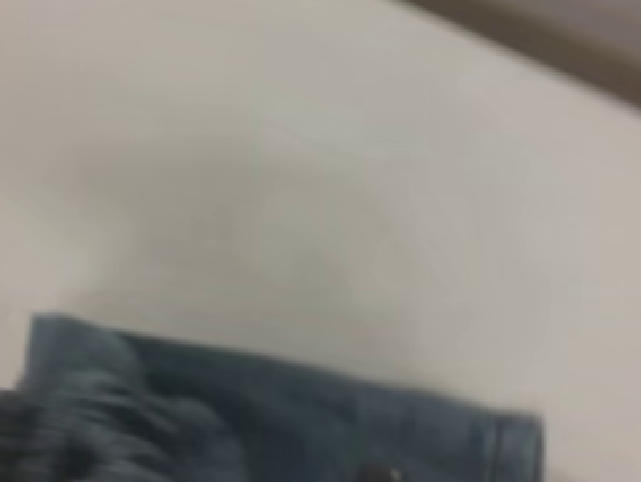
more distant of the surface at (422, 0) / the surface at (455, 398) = surface at (422, 0)
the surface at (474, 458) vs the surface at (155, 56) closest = surface at (474, 458)
